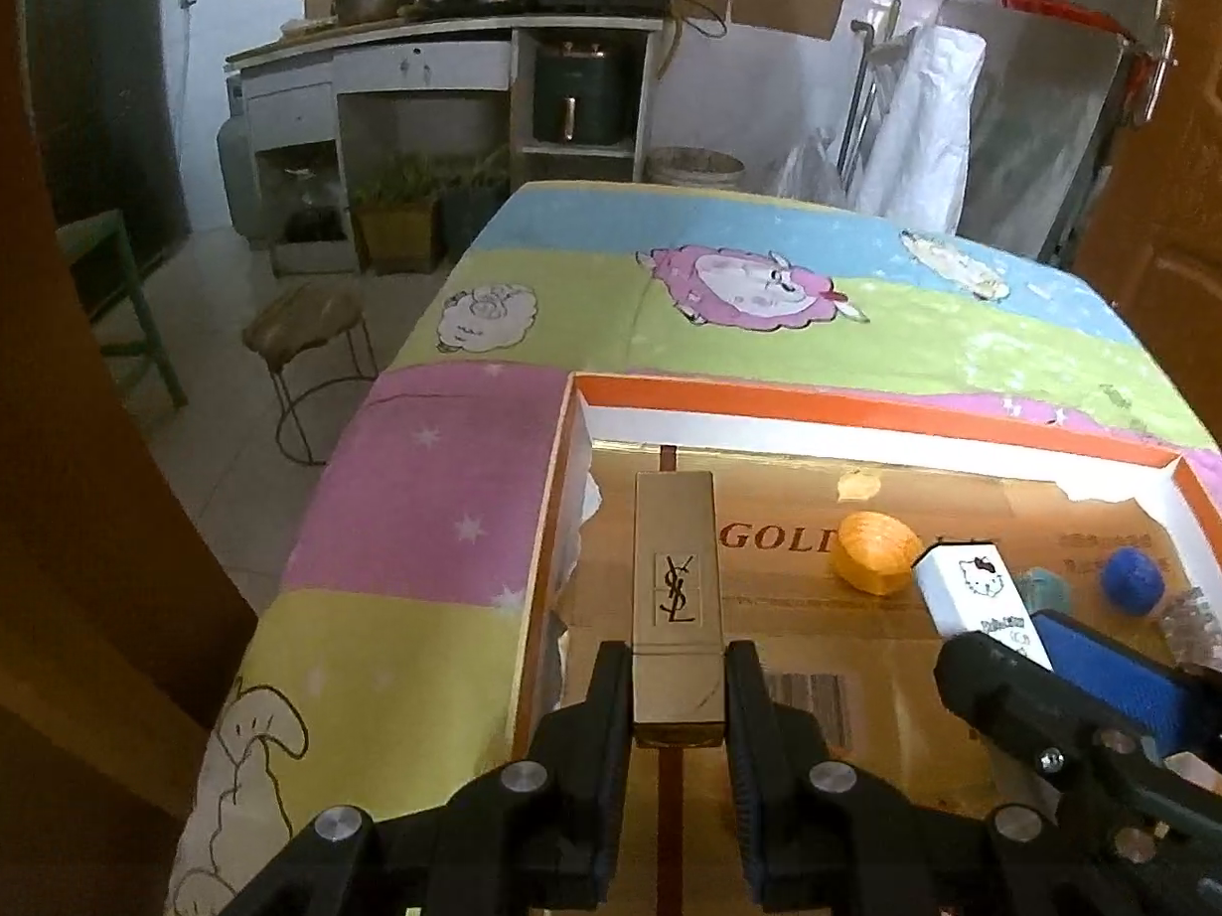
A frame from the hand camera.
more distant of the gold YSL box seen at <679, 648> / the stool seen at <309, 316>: The stool.
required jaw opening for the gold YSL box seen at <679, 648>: 0.7 in.
